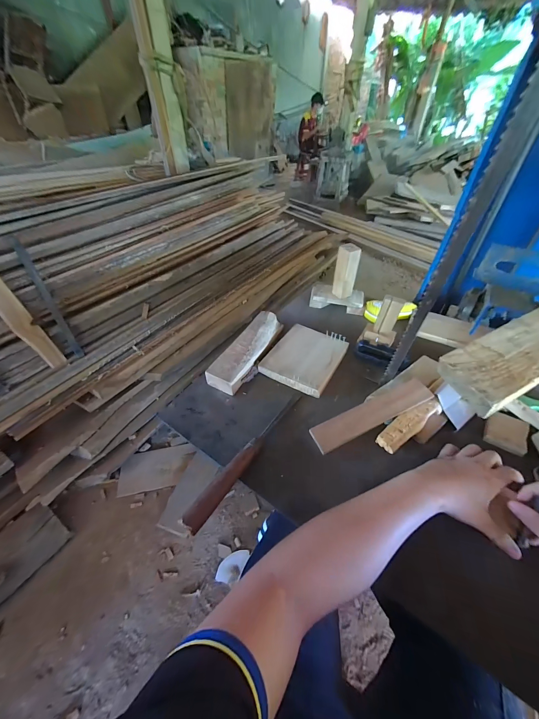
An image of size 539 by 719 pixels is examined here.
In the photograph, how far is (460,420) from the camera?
471mm

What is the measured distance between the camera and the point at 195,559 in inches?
35.51

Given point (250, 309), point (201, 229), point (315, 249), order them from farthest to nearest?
point (315, 249) > point (250, 309) > point (201, 229)

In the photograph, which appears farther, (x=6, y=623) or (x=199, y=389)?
(x=6, y=623)

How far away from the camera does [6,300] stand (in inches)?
34.34

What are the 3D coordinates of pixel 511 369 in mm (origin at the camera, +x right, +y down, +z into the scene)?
(220, 9, 241)

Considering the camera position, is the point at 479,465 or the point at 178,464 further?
the point at 178,464

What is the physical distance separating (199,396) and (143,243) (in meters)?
0.977

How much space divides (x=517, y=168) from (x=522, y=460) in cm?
66.0

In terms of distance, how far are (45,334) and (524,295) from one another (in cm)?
131.9

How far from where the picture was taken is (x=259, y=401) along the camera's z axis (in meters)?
0.534

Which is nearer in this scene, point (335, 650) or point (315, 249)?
point (335, 650)

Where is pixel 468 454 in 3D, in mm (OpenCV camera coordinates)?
(306, 145, 407)

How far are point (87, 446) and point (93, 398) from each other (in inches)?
7.37

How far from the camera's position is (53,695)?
27.60 inches

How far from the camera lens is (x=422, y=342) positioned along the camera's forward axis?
61.6 cm

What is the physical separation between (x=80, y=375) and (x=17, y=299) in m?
0.323

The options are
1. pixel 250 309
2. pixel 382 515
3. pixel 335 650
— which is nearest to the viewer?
pixel 382 515

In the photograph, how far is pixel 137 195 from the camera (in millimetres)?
1231

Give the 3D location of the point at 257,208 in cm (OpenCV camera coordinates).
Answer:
(-7.3, -88.5, 155.6)

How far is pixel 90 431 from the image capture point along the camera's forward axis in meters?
1.068

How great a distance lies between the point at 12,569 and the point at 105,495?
30.4 centimetres

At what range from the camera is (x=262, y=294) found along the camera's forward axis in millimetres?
1669
